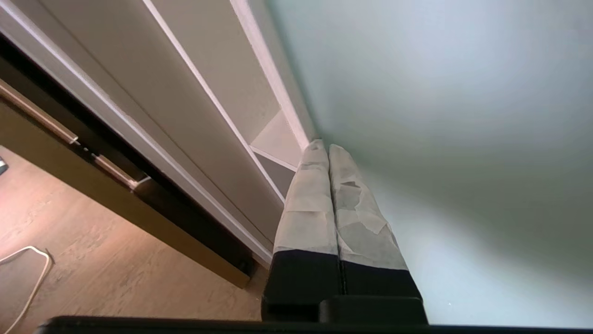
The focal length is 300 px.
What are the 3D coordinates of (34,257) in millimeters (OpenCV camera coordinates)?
(-1199, 407, 1351)

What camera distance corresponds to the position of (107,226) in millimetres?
1289

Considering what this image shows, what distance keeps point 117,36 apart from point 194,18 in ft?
0.317

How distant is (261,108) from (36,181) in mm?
1941

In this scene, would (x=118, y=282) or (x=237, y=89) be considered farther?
(x=118, y=282)

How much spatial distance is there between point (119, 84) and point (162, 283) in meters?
0.849

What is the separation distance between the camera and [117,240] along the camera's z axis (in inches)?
47.72

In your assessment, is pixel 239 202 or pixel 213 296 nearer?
pixel 239 202

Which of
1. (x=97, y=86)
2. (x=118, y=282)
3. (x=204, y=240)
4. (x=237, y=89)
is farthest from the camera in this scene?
(x=118, y=282)

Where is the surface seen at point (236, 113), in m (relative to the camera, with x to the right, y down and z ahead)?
(-0.100, -0.091, 0.494)

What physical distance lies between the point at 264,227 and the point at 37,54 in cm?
49.3

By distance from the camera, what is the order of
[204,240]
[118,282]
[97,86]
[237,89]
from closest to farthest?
[97,86], [237,89], [204,240], [118,282]

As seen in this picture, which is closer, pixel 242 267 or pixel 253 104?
pixel 253 104

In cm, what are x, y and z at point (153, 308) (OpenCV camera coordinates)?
(-47.0, 45.8, 96.7)

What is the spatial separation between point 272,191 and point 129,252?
0.799m

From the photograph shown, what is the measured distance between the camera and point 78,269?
120.4 cm

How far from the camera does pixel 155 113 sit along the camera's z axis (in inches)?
16.10

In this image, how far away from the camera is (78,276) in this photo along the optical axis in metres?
1.180

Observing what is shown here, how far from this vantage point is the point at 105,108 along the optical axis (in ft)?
1.266

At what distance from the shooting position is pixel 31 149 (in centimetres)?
40.8

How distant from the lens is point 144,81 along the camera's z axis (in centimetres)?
38.5

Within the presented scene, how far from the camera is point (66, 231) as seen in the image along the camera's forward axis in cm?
137.9

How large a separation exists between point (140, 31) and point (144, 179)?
33.3 cm
